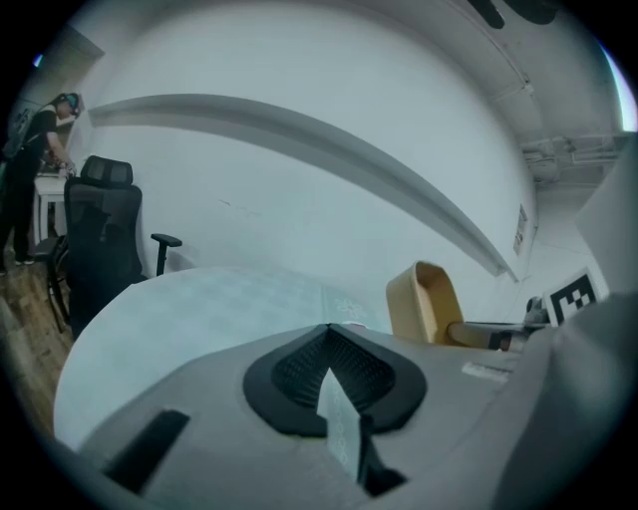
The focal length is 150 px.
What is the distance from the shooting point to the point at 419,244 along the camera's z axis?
2.928 feet

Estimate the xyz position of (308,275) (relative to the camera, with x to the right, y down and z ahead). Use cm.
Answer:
(-6.7, 11.8, 82.9)

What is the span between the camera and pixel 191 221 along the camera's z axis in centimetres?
67.9

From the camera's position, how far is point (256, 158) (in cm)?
66.8

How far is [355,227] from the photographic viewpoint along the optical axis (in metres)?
0.812

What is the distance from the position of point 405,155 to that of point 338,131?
348mm

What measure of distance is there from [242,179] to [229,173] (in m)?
0.084

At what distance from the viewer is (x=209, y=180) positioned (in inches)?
25.67

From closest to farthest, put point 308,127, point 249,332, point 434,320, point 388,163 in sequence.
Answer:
point 434,320, point 249,332, point 308,127, point 388,163

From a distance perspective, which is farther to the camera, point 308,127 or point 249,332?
point 308,127

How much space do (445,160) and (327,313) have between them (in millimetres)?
1042

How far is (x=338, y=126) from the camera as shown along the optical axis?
21.48 inches

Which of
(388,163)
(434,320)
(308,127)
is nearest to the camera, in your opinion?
(434,320)

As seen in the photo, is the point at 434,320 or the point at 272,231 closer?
the point at 434,320

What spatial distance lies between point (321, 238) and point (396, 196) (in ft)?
1.685

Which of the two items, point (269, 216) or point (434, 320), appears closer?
point (434, 320)

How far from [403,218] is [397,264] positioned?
0.290m

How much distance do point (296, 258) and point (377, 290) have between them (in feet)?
1.792

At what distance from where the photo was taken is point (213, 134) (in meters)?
0.597

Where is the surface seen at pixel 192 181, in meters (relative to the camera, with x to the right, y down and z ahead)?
(-0.705, -0.402, 0.635)

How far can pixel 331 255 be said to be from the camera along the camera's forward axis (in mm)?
825

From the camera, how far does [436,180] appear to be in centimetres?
65.9

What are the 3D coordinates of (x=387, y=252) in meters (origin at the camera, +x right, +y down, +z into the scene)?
(0.405, -0.011, 0.870)
